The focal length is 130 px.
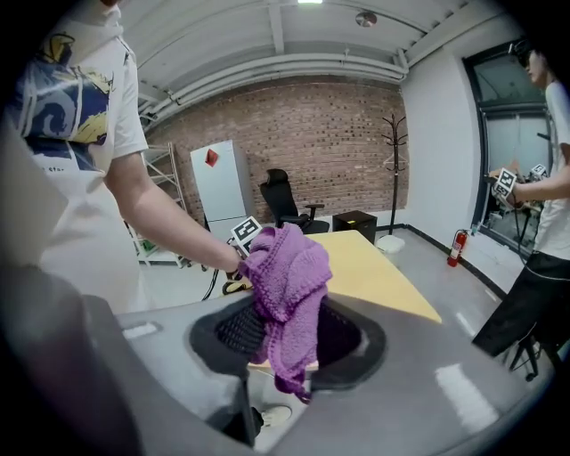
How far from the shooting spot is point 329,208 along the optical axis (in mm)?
2052

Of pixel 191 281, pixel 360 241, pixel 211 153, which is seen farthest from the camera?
pixel 191 281

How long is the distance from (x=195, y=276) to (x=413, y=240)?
3355 mm

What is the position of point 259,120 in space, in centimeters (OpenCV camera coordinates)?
(-40.8, -150.2, 159.0)

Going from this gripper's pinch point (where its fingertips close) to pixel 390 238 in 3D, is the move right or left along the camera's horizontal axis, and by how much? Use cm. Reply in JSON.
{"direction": "right", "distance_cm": 103.0}

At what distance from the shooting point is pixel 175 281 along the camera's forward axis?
4.877 feet

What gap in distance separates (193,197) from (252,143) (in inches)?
53.10

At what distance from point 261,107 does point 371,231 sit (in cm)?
223.1

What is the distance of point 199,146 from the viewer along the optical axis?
1708 mm

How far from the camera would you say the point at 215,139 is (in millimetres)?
1679

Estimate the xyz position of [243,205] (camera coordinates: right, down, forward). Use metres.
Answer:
(-0.503, -0.240, 1.452)

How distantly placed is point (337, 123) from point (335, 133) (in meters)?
0.152

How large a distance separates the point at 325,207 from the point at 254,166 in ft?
4.069

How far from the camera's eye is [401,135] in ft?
4.969

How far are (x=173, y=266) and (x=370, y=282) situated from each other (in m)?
2.692

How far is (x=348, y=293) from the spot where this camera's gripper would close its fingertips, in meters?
0.333

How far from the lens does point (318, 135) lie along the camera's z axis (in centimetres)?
165.1

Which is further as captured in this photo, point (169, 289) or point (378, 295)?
point (169, 289)

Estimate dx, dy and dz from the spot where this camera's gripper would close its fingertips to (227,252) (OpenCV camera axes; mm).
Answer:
(-131, 6, 180)

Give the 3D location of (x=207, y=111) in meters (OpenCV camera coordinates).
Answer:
(-1.239, -1.772, 1.504)

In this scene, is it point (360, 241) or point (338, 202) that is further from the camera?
point (338, 202)

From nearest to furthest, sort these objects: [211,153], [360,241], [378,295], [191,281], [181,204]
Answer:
1. [378,295]
2. [360,241]
3. [211,153]
4. [191,281]
5. [181,204]

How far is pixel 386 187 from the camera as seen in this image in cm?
188.4

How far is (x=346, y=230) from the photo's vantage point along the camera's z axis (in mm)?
1469

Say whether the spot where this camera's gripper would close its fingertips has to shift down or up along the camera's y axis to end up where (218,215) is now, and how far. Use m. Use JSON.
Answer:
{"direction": "up", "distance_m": 0.179}

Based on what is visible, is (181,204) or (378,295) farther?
(181,204)

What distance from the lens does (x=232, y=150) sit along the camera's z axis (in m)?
1.228
